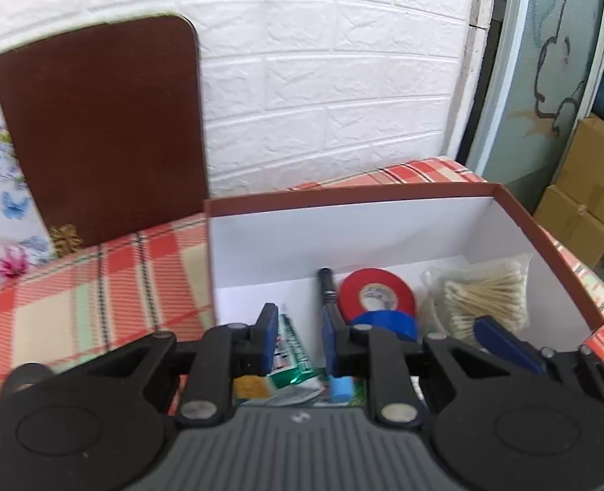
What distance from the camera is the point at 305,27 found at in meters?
0.349

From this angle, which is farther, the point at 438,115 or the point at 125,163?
the point at 438,115

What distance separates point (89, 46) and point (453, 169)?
56.7 cm

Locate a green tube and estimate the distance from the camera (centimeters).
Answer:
(293, 347), 23.3 centimeters

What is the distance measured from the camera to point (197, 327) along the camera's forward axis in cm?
28.4

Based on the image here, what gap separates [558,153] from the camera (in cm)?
104.6

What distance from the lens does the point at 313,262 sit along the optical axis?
0.313 metres

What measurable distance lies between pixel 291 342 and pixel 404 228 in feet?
0.505

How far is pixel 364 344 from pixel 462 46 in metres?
0.615

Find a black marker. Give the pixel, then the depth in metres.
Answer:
(327, 288), 0.304 metres

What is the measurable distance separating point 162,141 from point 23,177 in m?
0.161

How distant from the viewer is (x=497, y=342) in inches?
6.34

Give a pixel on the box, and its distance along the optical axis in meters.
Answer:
(537, 236), 0.261 meters

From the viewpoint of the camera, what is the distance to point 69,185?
11.59 inches

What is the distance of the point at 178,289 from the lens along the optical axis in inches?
12.16

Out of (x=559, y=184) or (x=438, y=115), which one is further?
(x=559, y=184)

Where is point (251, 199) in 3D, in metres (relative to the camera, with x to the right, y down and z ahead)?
(-0.037, -0.034, 0.247)

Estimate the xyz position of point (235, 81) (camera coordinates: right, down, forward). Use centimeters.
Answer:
(-7.6, -18.7, 35.4)

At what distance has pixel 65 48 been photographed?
0.215 m

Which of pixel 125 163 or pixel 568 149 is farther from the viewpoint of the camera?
pixel 568 149

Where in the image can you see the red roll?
(376, 296)
